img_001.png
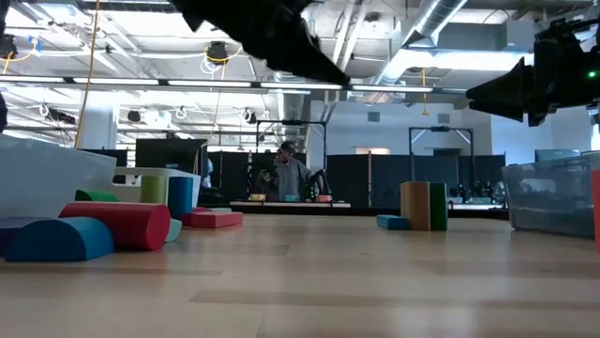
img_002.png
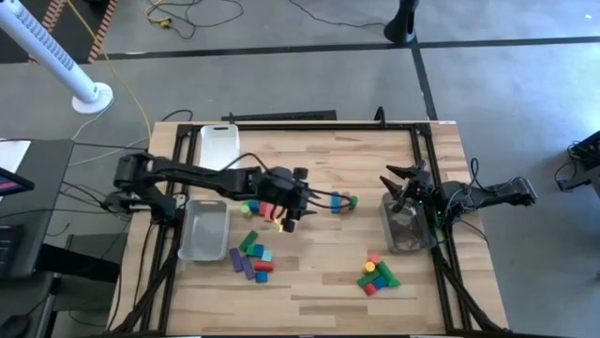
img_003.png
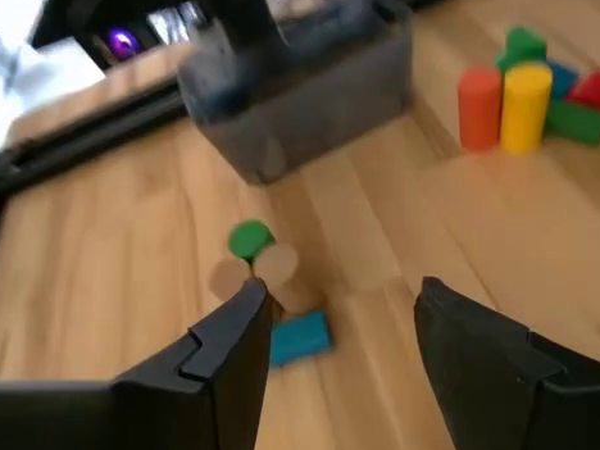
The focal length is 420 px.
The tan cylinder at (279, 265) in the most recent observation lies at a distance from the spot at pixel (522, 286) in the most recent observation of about 15.7 centimeters.
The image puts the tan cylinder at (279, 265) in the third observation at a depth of 27.6 centimeters.
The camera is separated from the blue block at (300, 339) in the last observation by 27.6 centimeters.
